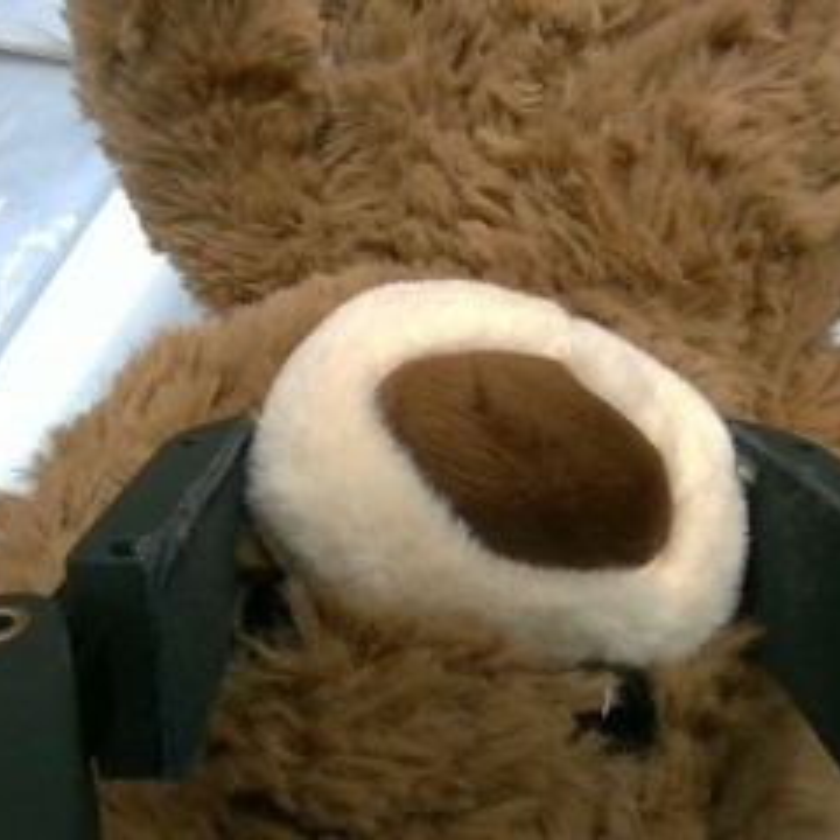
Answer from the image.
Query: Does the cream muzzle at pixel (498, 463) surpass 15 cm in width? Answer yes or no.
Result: no
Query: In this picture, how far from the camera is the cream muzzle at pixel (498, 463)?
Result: 9.3 cm
